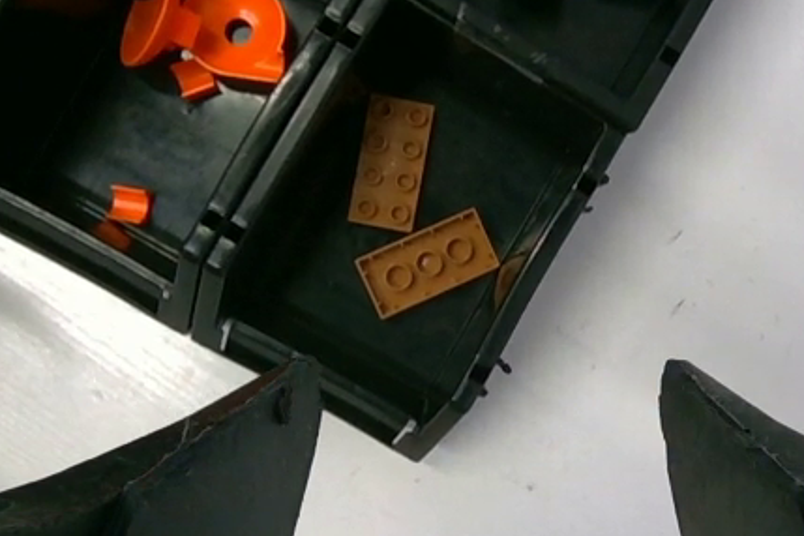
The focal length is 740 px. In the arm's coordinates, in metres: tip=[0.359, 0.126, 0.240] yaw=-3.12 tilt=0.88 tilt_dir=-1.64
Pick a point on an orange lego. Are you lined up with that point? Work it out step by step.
Orange lego: pixel (409, 272)
Where the gripper would land if it went straight down: (456, 317)
Offset right in the image: about -0.023 m
Offset up in the image: about 0.022 m
Image right, in the arm's axes = (cos(yaw), sin(yaw)) = (cos(-3.12), sin(-3.12)) = (-1.000, -0.022)
Image up, in the arm's axes = (-sin(yaw), cos(yaw)) = (0.022, -1.000)
Move = offset right * image right + offset up * image up = -0.023 * (-1.000, -0.022) + 0.022 * (0.022, -1.000) = (0.023, -0.021) m
Target = tip + move = (0.359, 0.126) + (0.023, -0.021) = (0.382, 0.105) m
Distance to move = sqrt(0.023^2 + (-0.021)^2) = 0.031 m
Lined up (within 0.02 m)? 0.031 >= 0.02, so no
